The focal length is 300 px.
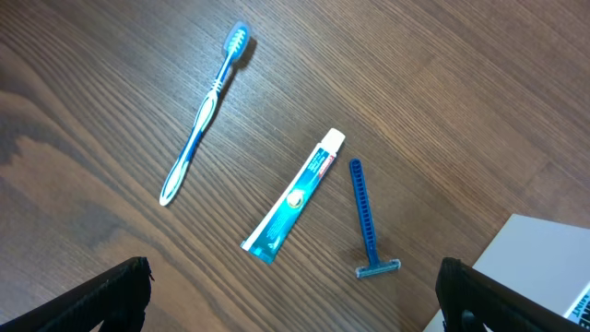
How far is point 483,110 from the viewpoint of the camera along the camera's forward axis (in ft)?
1.00

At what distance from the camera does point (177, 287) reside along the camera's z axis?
292mm

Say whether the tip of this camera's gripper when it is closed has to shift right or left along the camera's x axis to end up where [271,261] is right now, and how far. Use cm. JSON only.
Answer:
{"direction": "left", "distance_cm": 2.3}

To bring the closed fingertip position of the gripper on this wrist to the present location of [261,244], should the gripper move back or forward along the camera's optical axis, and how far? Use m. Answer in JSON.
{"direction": "forward", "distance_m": 0.193}

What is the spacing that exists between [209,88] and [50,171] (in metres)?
0.17

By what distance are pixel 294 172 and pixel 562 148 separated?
0.927 ft

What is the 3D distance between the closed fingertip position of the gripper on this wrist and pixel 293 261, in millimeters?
210

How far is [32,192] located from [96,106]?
0.10 m

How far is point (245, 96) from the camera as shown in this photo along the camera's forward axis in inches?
11.57

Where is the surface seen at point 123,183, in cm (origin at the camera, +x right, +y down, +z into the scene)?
(-16.6, 1.6, 28.8)

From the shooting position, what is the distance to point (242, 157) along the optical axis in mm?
294

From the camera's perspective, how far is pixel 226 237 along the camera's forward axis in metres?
0.29

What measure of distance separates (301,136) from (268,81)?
0.209 feet

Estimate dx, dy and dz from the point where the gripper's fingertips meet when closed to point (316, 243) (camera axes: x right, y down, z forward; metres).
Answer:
(0.022, 0.043, 0.202)

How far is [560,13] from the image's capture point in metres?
0.31

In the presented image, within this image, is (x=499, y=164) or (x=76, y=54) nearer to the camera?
(x=76, y=54)

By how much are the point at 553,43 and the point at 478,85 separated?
9.3 cm

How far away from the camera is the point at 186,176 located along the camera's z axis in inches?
11.46

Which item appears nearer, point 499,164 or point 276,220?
point 276,220

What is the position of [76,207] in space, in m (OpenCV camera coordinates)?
(-0.212, 0.040, 0.287)

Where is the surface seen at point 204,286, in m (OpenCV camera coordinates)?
(-0.090, 0.117, 0.293)

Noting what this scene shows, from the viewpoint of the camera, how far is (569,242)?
0.774 ft

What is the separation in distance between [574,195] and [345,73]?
10.76 inches

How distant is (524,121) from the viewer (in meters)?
0.31
